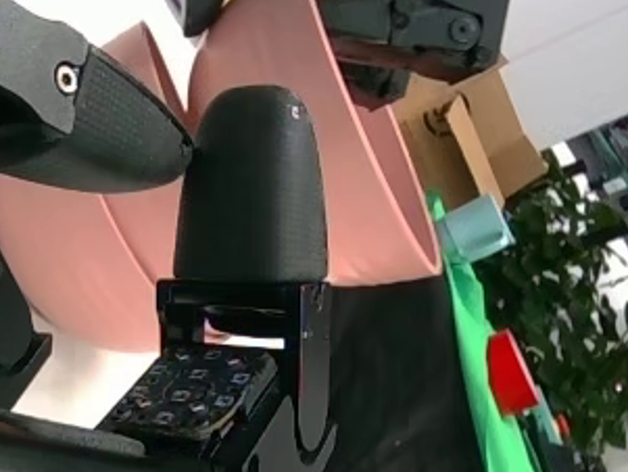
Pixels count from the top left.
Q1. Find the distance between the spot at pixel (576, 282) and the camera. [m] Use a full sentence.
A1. In this image, the depth of the spot at pixel (576, 282) is roughly 3.576 m.

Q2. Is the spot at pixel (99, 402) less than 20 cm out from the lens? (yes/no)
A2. no

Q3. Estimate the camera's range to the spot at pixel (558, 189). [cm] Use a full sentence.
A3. From the lens, the spot at pixel (558, 189) is about 374.3 cm away.

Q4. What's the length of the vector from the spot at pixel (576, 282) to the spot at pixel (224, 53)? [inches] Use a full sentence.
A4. In the real scene, the spot at pixel (576, 282) and the spot at pixel (224, 53) are separated by 137.2 in, point to point.

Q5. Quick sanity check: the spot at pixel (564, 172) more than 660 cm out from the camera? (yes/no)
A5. no

